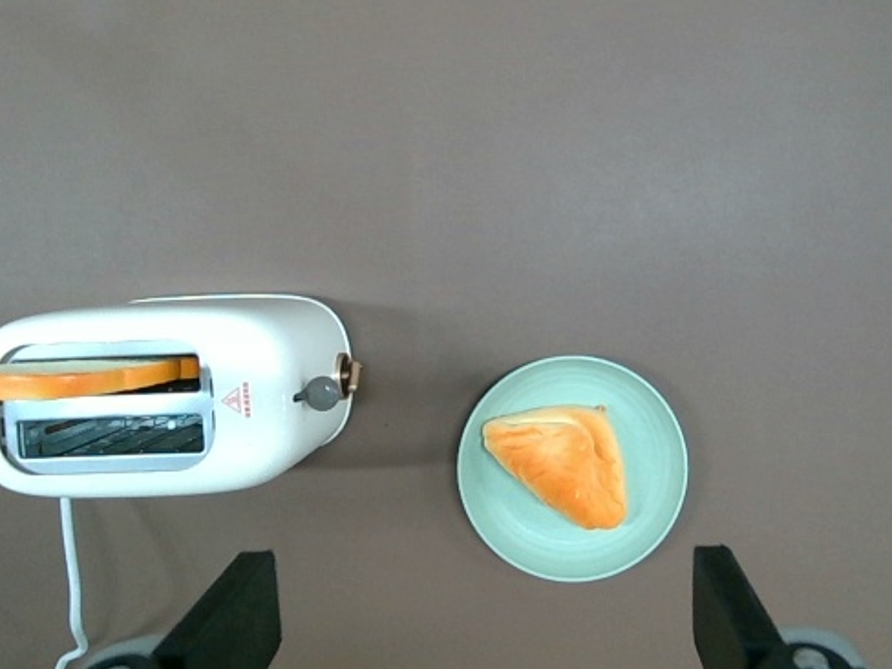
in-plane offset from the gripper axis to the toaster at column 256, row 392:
left 0.178 metres / down 0.048 metres
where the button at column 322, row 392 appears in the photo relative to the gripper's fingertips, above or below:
above
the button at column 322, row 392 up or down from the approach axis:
down
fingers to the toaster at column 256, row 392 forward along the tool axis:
0.310 metres
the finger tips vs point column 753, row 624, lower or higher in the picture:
higher
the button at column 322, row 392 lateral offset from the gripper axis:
left 0.141 metres
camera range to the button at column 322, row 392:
0.493 metres
